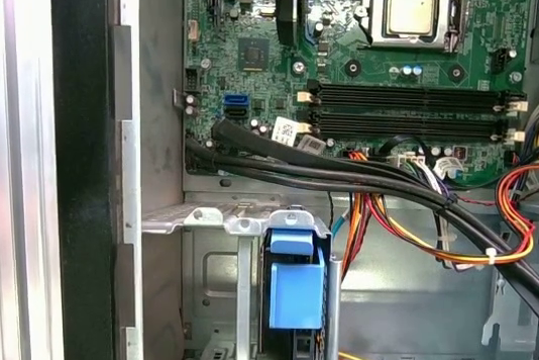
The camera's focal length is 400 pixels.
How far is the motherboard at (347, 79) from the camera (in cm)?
29.0
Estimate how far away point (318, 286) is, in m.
0.161
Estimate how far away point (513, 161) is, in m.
0.289
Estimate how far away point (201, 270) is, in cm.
31.8
